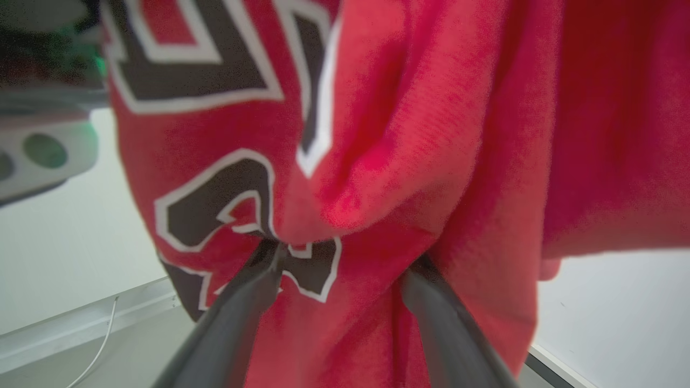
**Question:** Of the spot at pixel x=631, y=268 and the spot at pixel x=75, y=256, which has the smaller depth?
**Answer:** the spot at pixel x=631, y=268

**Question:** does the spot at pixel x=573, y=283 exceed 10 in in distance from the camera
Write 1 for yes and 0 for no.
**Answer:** 1

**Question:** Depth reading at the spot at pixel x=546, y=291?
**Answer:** 20.9 in

